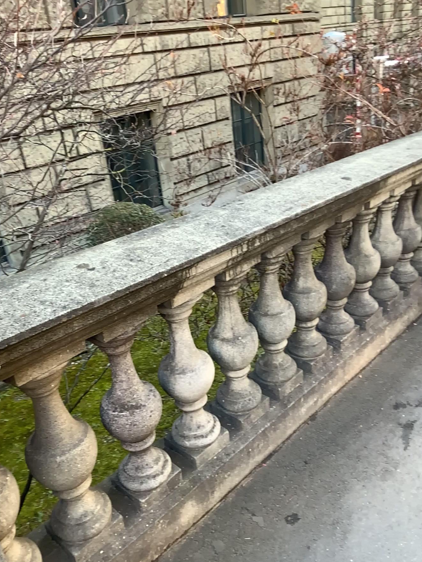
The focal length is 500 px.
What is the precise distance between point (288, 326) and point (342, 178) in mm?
668

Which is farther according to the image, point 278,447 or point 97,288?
point 278,447

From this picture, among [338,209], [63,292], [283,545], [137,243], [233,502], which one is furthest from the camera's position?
[338,209]

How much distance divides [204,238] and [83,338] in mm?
476

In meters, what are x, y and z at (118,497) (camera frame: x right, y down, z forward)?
(-0.30, 0.70, 1.65)

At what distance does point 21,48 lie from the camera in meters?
1.50

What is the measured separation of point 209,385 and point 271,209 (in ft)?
2.47

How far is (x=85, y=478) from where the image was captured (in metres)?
1.51

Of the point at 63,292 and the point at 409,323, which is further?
the point at 409,323

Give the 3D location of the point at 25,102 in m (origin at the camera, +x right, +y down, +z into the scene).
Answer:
(-0.59, -0.57, 1.59)

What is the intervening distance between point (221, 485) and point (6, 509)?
85cm

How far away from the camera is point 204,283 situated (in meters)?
1.67

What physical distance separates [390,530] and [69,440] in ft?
3.81

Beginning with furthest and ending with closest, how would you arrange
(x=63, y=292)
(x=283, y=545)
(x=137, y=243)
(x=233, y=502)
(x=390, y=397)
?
(x=390, y=397) > (x=233, y=502) > (x=283, y=545) > (x=137, y=243) > (x=63, y=292)

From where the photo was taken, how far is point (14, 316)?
3.74 ft

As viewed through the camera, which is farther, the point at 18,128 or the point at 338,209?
the point at 338,209

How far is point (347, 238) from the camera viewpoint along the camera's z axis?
2501mm

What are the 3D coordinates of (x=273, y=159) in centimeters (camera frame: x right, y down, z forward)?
(38, -74, 306)

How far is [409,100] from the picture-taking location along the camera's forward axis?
3932 millimetres

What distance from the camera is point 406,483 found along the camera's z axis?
1959 mm

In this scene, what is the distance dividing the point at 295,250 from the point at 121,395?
988 mm

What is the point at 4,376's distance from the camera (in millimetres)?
1206

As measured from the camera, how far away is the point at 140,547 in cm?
168
